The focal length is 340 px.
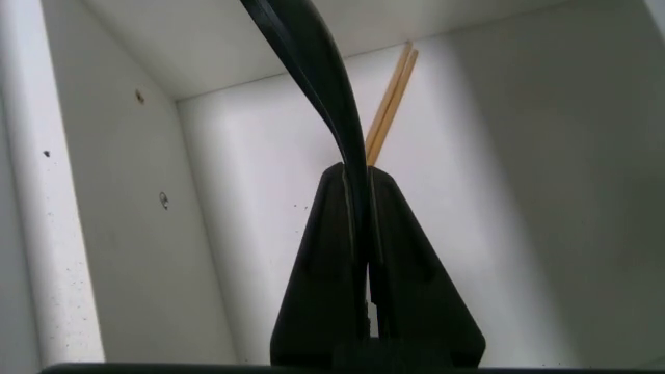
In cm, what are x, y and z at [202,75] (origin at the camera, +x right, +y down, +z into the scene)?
(-9.2, -8.1, 24.3)

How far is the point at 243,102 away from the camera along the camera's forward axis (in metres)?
0.266

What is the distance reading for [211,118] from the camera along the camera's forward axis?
26.4cm

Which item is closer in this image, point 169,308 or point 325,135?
point 169,308

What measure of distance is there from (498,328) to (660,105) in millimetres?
222

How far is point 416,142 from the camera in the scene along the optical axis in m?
0.270

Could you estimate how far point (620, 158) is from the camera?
264 millimetres

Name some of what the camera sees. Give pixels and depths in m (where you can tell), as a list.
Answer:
- black spoon [313, 74]
- chopsticks [390, 99]: 0.271 m

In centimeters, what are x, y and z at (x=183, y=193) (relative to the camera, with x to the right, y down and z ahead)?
(-10.1, 0.4, 23.4)

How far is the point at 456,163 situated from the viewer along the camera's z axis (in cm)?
26.8

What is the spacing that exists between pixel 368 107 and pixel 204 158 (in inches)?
5.25

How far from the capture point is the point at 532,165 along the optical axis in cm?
26.6

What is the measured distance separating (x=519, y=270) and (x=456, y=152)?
0.102m

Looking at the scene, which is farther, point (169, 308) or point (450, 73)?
point (450, 73)

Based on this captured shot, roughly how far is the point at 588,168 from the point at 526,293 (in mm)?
110

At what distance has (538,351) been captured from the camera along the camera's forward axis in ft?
0.805

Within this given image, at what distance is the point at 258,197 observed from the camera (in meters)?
0.257
